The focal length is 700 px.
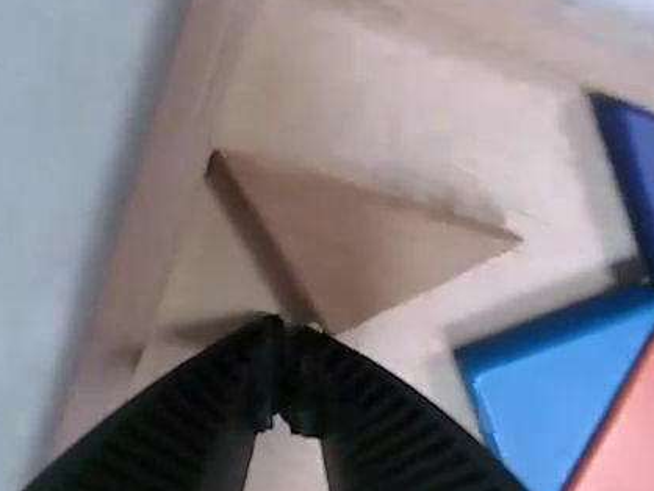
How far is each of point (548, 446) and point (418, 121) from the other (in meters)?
0.057

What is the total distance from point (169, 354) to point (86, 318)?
0.048ft

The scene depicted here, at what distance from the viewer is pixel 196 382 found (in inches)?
4.15

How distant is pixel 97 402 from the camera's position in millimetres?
120

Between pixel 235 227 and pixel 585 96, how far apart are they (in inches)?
2.25

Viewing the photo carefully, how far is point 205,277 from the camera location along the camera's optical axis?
0.376 feet

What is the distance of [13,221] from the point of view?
0.370 ft

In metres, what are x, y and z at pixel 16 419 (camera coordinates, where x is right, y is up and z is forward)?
(-0.053, -0.030, 0.121)

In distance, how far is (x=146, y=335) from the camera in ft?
0.384

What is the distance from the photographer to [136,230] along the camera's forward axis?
0.366 ft

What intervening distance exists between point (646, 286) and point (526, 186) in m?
0.026

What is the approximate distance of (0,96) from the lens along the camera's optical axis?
10.8 centimetres

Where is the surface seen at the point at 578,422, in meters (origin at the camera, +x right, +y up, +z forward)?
(0.040, -0.029, 0.115)

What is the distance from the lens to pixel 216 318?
117 mm

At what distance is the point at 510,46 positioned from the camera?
98mm

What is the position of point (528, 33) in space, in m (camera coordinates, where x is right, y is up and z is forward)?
(0.028, 0.030, 0.098)

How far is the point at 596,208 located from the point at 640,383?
0.095 ft
